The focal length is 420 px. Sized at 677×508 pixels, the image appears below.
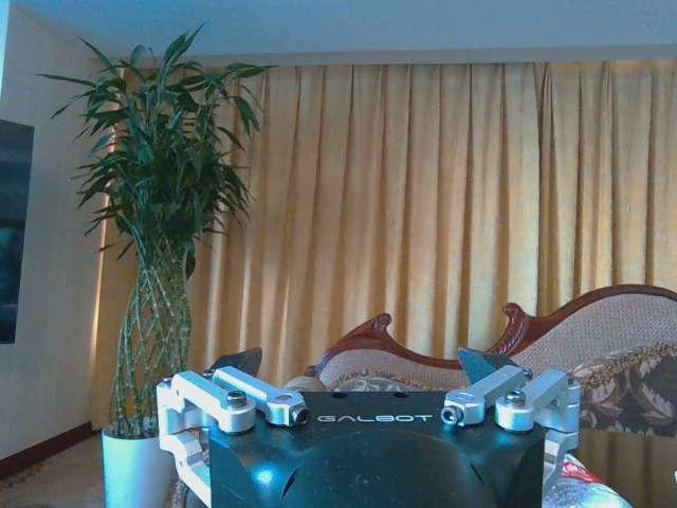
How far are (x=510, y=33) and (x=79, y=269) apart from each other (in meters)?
2.695

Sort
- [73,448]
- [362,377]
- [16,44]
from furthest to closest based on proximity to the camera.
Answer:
[73,448], [16,44], [362,377]

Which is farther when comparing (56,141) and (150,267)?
(56,141)

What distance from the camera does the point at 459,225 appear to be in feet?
7.816

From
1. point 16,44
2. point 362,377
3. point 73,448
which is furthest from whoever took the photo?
point 73,448

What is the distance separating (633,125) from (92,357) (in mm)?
3487

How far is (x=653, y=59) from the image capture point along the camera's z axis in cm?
234.8

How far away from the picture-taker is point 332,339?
243.3 centimetres

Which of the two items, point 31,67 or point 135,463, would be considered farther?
point 31,67

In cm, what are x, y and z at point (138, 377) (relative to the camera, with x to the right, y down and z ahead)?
(-95.4, 55.6, 194.6)

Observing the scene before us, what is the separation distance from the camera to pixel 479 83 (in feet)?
8.000

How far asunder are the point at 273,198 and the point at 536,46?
1676 mm

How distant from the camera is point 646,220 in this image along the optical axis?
2.299 metres

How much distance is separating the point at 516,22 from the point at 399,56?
0.652 meters

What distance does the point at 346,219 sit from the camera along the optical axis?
2.476 metres

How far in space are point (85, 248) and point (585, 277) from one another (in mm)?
2920

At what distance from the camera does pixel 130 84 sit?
2555 mm

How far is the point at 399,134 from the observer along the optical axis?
247.6cm

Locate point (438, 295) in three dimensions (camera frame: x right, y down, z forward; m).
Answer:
(0.556, 0.209, 2.373)

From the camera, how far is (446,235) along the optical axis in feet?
7.843

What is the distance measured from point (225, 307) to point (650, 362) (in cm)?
208.4

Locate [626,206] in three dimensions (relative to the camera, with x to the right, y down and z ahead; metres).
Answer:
(1.603, -0.293, 2.317)

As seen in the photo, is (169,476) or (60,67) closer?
(169,476)
